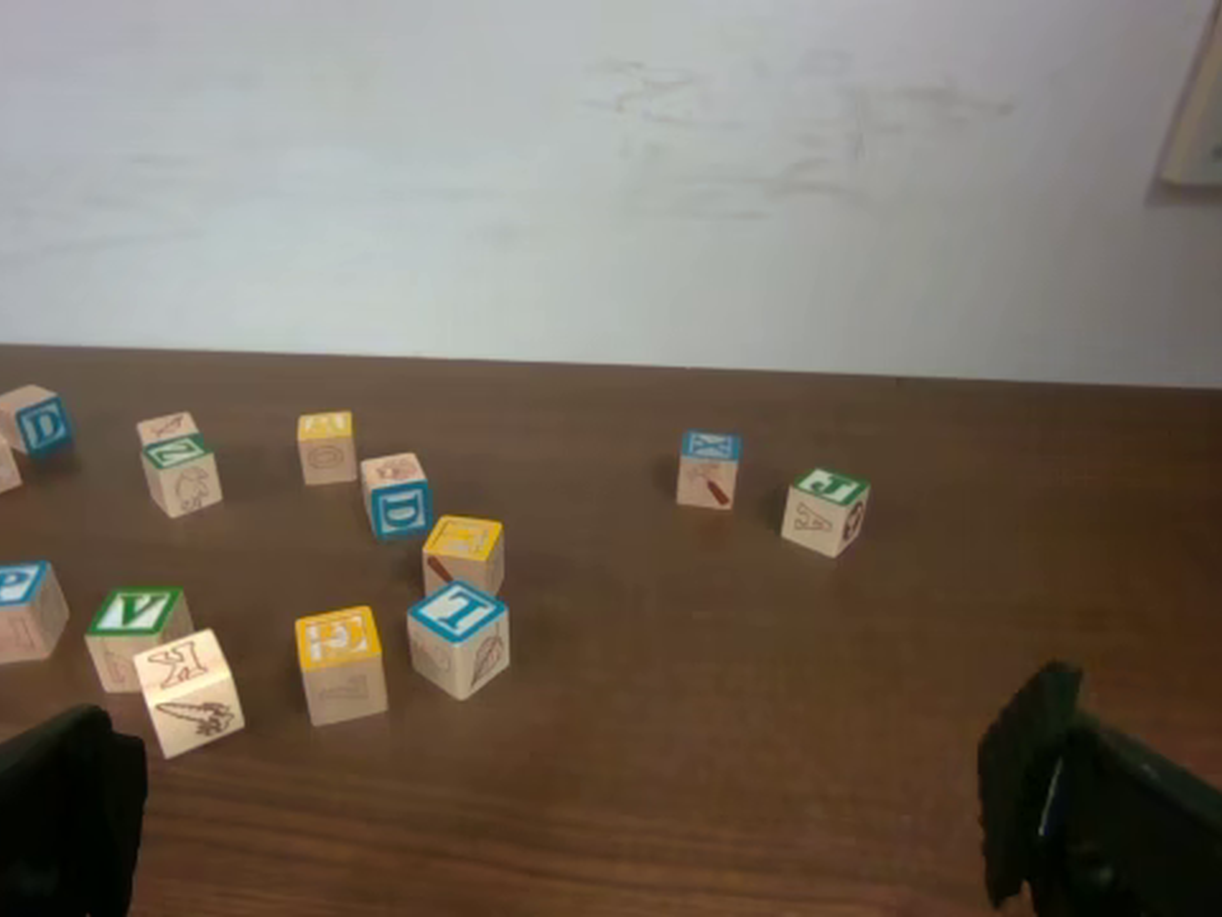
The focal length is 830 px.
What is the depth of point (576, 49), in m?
0.53
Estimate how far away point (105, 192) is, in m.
0.61
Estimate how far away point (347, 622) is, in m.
0.33
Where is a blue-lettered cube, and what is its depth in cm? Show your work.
Location: (11, 612)
Opposite edges: (4, 567), (16, 660)
Apparent size = sqrt((16 - 4)^2 + (660 - 567)^2) = 94 px
Real size: about 4.1 cm
Depth = focal length * real size / apparent size = 830 * 4.1 / 94 = 36.2 cm
